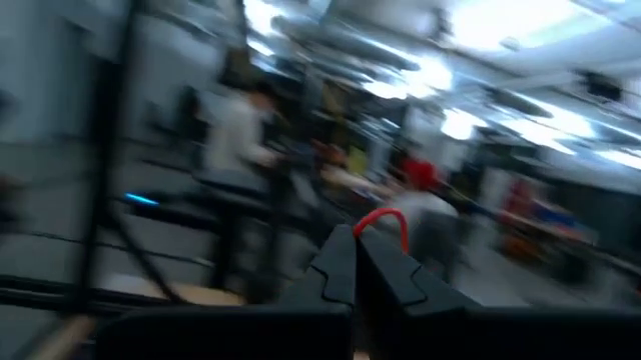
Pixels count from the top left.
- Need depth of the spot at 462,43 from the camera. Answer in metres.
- Around 4.424 metres.
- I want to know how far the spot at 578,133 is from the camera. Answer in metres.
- 4.583 metres, roughly.
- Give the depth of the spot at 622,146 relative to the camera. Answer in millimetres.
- I'd say 4386 millimetres.
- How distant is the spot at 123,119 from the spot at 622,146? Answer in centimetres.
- About 584.4 centimetres.
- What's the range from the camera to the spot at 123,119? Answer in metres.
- Its depth is about 0.635 metres.
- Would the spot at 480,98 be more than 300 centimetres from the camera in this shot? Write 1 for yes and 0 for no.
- 1
